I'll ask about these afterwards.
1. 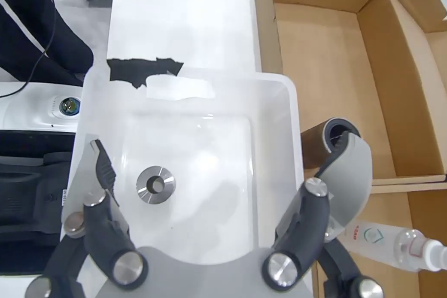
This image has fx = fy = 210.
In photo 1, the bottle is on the right.
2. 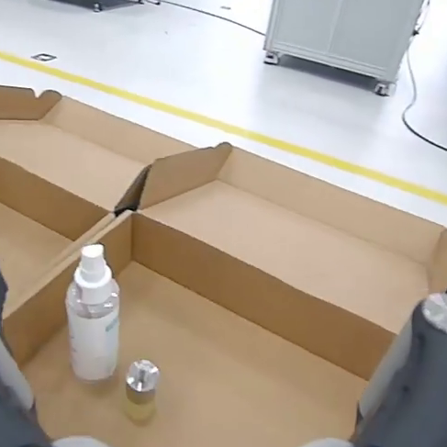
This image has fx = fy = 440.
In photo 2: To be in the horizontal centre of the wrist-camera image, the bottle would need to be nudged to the right.
